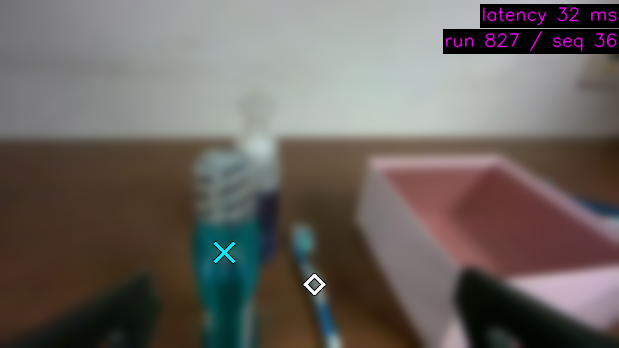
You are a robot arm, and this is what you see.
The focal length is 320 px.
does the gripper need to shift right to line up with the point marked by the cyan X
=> No.
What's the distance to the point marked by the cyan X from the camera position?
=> Approximately 162 millimetres.
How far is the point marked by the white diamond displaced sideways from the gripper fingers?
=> Right: 4 millimetres.
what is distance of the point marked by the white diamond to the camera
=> Approximately 306 millimetres.
